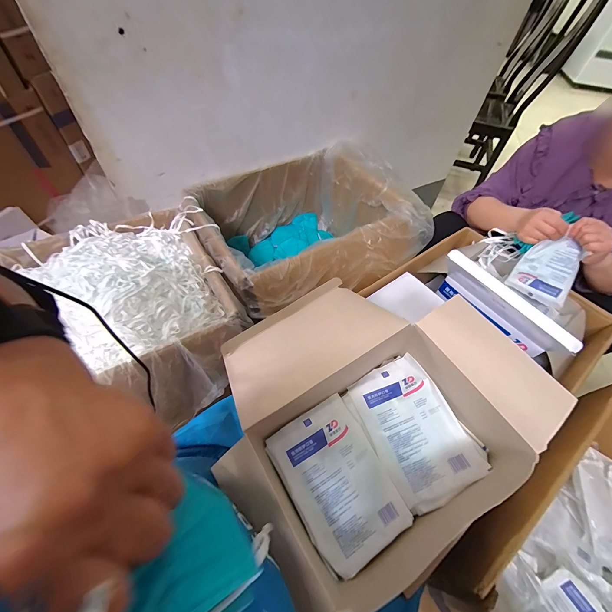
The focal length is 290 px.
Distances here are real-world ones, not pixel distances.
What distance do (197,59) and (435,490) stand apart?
1.076 metres

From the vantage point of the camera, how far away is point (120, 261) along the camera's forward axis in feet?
2.104

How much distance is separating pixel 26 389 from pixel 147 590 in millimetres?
118

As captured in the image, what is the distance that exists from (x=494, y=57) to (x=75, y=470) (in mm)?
1768

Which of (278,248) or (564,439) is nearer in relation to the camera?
(564,439)

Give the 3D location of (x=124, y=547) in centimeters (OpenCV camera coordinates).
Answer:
(-8.1, 10.8, 12.9)

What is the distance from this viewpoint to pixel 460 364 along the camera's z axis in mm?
374

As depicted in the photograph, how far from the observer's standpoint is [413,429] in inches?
16.80

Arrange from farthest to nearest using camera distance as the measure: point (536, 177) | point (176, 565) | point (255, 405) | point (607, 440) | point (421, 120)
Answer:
point (421, 120)
point (536, 177)
point (607, 440)
point (255, 405)
point (176, 565)

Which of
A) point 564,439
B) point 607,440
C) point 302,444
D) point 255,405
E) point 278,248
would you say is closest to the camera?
point 255,405

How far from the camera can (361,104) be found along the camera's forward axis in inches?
45.03

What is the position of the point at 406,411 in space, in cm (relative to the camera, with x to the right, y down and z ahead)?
(15.3, 16.0, 43.9)

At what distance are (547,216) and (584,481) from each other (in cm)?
58.7

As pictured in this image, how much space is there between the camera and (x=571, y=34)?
1.494 meters

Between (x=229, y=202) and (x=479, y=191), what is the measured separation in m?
0.779

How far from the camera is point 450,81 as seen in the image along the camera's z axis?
1231mm

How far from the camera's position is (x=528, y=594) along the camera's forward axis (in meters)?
0.537

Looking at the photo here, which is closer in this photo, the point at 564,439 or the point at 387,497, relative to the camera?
the point at 387,497

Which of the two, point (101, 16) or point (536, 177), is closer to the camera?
point (101, 16)

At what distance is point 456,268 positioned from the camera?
2.448 feet

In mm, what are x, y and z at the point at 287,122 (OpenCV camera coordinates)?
(-68, -695, 1091)

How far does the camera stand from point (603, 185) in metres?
0.752

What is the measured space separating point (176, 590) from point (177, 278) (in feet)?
2.099
